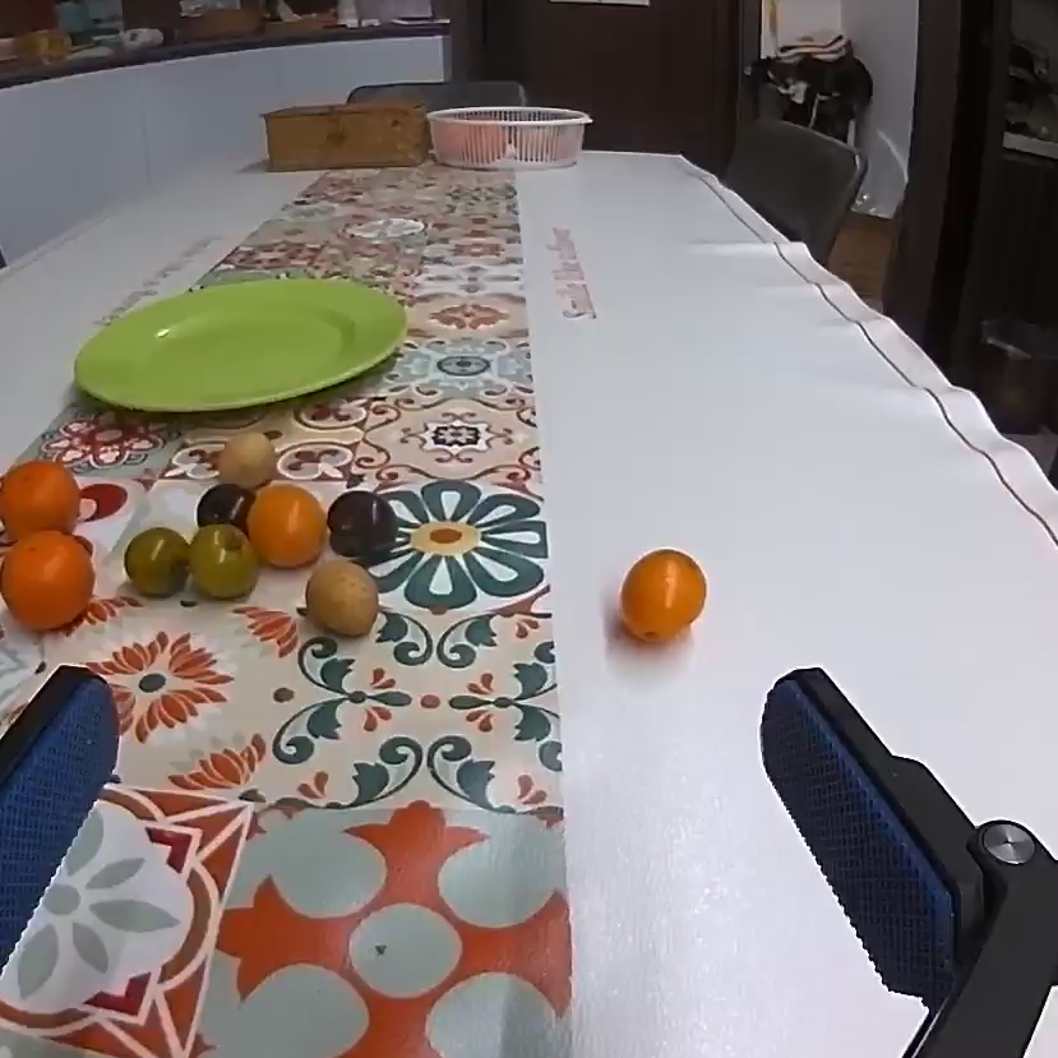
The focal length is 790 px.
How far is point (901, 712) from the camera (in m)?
0.230
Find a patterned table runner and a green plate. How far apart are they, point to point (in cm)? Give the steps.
Patterned table runner: pixel (283, 985), depth ~ 16.2 cm
Green plate: pixel (248, 340), depth ~ 53.5 cm
Offset in the image plane ~ 22.8 cm
Depth offset = 53.5 - 16.2 = 37.3 cm
Total distance = sqrt(offset in the image plane**2 + depth offset**2) = sqrt(22.8**2 + 37.3**2) = 43.7 cm
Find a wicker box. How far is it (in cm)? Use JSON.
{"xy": [354, 133], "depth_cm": 117.9}
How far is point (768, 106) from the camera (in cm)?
216.6
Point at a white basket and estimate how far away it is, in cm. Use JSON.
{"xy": [475, 138], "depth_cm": 114.9}
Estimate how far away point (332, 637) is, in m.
0.283
